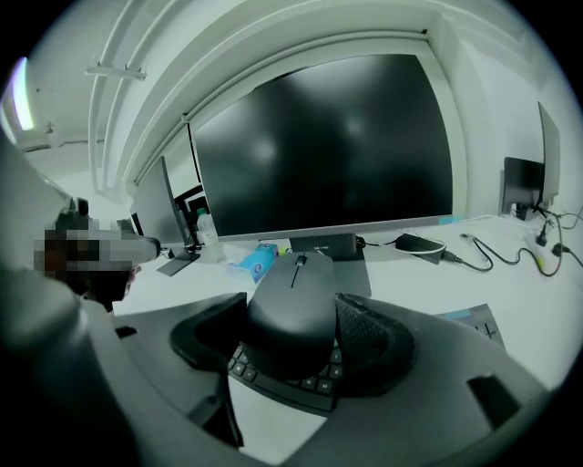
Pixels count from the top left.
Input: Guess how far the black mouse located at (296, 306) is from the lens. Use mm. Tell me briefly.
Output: The range from the camera to the black mouse located at (296, 306) is 73 millimetres.
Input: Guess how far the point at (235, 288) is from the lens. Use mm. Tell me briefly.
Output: The range from the camera to the point at (235, 288) is 334 millimetres.
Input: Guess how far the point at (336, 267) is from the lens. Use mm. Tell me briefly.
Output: The range from the camera to the point at (336, 267) is 315 millimetres.
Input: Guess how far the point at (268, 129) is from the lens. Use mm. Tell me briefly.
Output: The range from the camera to the point at (268, 129) is 226 millimetres.
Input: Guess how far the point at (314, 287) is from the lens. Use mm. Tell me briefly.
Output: The range from the camera to the point at (314, 287) is 87 millimetres.
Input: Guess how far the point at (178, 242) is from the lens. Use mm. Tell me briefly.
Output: The range from the camera to the point at (178, 242) is 413 millimetres.
